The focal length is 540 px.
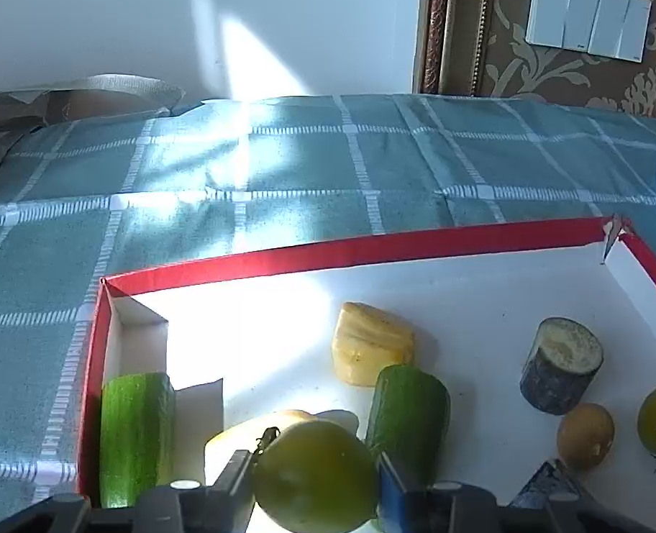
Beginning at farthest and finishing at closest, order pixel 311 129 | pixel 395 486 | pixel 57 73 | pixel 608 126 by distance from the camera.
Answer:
pixel 57 73 → pixel 608 126 → pixel 311 129 → pixel 395 486

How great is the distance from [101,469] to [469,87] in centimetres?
56.0

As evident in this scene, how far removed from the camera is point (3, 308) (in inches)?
11.38

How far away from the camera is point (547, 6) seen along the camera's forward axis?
1.743 ft

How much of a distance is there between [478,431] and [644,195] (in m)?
0.311

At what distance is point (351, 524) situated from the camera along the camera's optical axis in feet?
0.433

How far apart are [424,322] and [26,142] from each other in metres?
0.414

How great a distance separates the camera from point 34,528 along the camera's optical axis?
75 mm

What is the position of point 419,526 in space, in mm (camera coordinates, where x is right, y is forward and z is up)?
(19, 97, -52)

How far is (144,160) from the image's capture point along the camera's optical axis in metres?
0.416

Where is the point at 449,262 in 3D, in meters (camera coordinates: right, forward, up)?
(0.070, 0.304, 0.003)

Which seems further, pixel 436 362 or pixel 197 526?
pixel 436 362

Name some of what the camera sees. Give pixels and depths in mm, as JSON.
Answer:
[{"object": "green tomato", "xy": [315, 472], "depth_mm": 130}, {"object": "small brown fruit", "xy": [586, 436], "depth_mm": 206}, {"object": "red tray", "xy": [351, 249], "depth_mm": 290}, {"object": "eggplant chunk", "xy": [561, 365], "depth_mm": 223}]

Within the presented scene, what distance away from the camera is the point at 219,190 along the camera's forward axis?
0.381 m

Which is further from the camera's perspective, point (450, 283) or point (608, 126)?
point (608, 126)

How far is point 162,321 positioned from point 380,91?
49.0 cm

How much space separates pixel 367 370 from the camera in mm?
236

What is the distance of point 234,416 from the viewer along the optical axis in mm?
236
